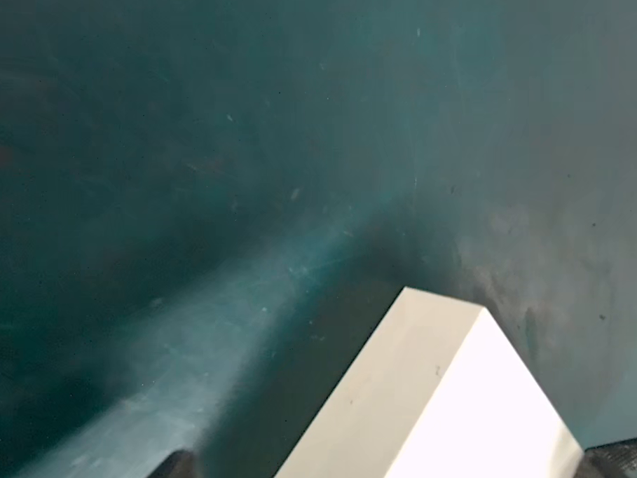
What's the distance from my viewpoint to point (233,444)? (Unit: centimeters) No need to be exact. It's 13 centimeters away.
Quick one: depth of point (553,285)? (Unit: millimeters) Depth: 197 millimeters.
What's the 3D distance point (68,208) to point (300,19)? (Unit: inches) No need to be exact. About 3 inches, straight-line.
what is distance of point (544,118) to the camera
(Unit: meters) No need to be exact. The camera is 0.19 meters from point (544,118).
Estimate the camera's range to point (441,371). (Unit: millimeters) It's roughly 123 millimeters from the lens.
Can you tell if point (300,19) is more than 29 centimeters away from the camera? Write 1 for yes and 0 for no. 0
